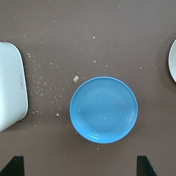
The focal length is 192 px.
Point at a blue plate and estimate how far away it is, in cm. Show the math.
Location: (104, 108)
Edges: (79, 134), (127, 86)
Span in the image = sqrt((127 - 79)^2 + (134 - 86)^2) = 68 px
Physical span ≈ 19.9 cm
Depth = focal length * physical span / span in the image = 192 * 19.9 / 68 = 56.2 cm
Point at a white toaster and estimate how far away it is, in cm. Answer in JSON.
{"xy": [7, 80], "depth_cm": 44.7}
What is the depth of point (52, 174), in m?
0.605
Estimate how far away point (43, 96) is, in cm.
57.7
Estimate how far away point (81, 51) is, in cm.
56.2
